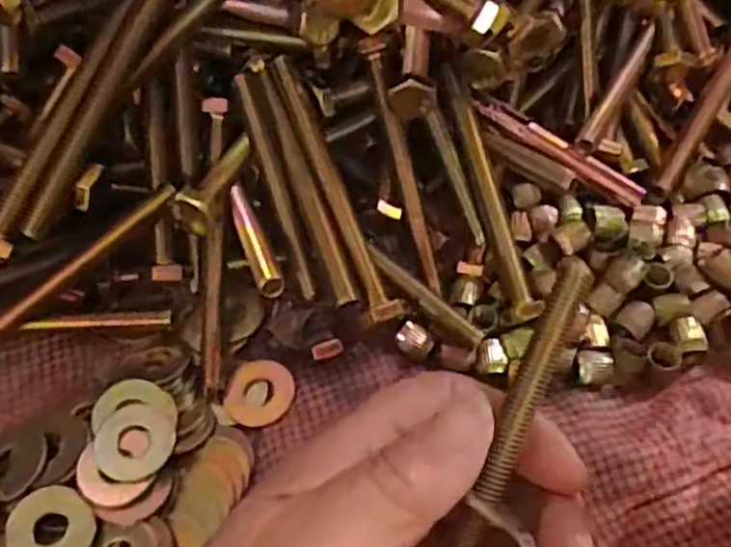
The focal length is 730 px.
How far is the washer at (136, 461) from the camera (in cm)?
23.0
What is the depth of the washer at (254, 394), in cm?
25.1
